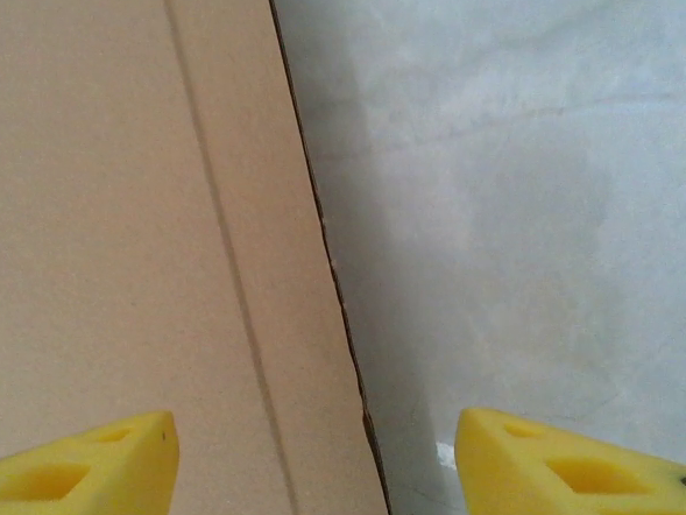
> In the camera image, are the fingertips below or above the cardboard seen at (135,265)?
In the camera image, the fingertips are below the cardboard seen at (135,265).
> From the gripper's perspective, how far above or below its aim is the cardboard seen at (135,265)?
Should be 4 millimetres up.
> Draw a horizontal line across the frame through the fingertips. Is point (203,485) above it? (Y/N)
N.
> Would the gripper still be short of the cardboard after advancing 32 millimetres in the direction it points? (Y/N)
Y.
